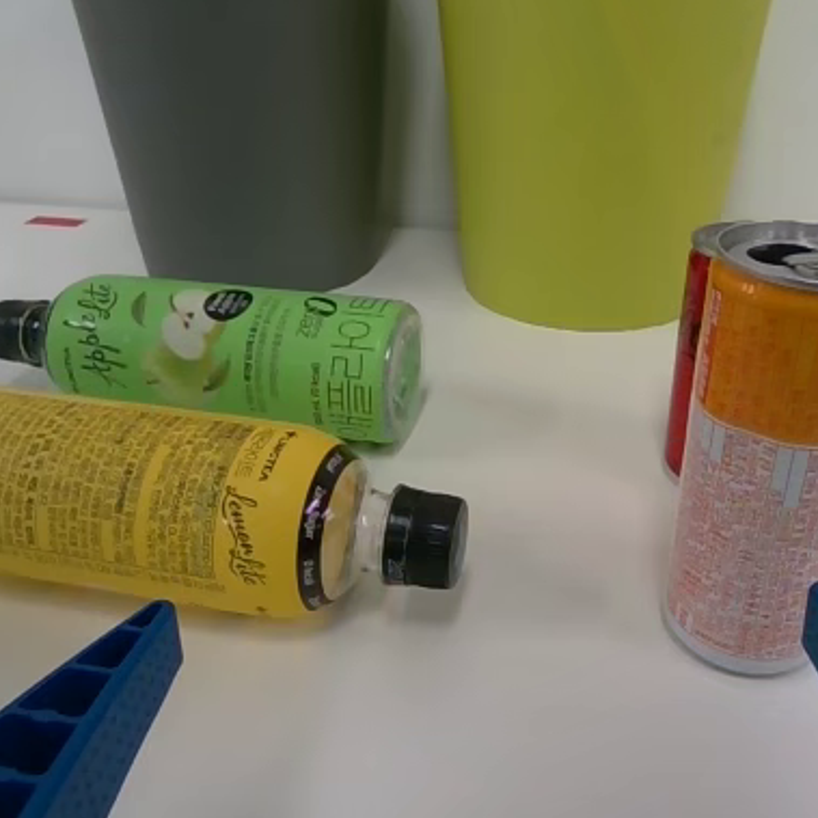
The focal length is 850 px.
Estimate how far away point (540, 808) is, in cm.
22.5
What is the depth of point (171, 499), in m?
0.256
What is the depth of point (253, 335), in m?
0.357
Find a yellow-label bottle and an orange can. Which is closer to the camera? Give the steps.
Yellow-label bottle: pixel (238, 514), depth ≈ 25.2 cm
Orange can: pixel (797, 357), depth ≈ 21.3 cm
Comparison: 21.3 < 25.2
Answer: orange can
